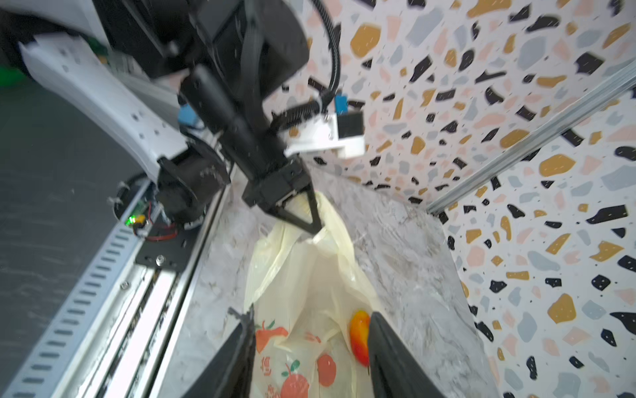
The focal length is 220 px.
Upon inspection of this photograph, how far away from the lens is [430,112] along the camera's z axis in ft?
1.92

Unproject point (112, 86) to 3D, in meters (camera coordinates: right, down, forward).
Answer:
(-0.254, -0.131, 0.282)

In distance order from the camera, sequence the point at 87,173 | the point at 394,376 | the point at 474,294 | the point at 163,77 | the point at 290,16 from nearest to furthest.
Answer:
1. the point at 394,376
2. the point at 290,16
3. the point at 163,77
4. the point at 87,173
5. the point at 474,294

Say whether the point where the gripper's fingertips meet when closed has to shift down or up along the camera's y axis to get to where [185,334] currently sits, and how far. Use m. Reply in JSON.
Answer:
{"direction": "down", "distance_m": 0.134}

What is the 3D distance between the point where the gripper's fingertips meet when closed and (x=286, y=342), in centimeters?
32.8

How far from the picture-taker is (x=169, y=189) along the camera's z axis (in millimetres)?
301

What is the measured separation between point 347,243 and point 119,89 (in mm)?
339

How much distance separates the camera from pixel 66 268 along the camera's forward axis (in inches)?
11.90

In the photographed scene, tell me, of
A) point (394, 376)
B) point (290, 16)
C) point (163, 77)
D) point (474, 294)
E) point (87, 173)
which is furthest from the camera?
point (474, 294)

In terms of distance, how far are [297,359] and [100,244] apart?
0.35 metres

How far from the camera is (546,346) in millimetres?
492

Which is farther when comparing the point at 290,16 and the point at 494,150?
the point at 494,150

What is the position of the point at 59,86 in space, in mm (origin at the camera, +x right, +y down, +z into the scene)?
(-305, -124, 267)

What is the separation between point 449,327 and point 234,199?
23.28 inches

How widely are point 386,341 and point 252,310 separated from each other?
0.21 m

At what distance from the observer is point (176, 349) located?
0.31 metres

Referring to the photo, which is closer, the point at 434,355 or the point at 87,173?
the point at 87,173

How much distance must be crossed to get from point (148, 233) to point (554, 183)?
0.89 meters

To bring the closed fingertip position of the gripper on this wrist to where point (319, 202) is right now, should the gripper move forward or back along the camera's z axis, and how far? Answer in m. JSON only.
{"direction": "forward", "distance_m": 0.157}

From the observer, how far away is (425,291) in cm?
58.2

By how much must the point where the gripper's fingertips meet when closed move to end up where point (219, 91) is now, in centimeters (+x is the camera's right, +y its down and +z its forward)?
(-8.3, -13.9, 10.2)

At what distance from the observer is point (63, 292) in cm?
29.0

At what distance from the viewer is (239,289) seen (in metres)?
0.39

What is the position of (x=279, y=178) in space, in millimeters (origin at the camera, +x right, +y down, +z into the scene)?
(-33, -17, 219)

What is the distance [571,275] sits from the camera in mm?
487

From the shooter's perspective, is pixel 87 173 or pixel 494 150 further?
pixel 494 150

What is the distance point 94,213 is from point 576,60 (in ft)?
3.17
